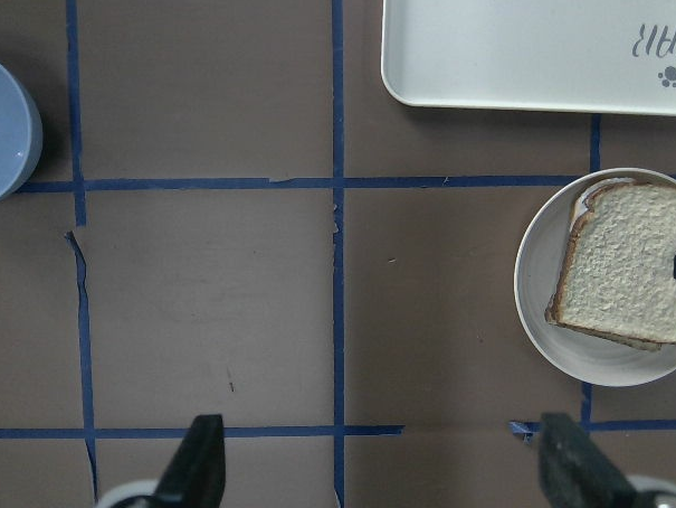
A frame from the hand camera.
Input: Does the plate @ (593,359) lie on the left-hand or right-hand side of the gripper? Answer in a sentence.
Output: The side of the gripper that the plate @ (593,359) is on is the right.
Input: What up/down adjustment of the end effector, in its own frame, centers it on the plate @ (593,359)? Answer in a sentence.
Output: The gripper's vertical error to the plate @ (593,359), expressed in its own frame, is 0.090 m down.
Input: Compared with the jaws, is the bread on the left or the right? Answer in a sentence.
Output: In the photo, the bread is found to the right of the gripper.
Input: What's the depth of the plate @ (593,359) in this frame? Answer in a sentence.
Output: In this image, the depth of the plate @ (593,359) is roughly 0.487 m.
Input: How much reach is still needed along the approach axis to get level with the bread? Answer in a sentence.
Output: Counting only the direction the gripper points, the bread is ahead of the jaw tips by 0.293 m.
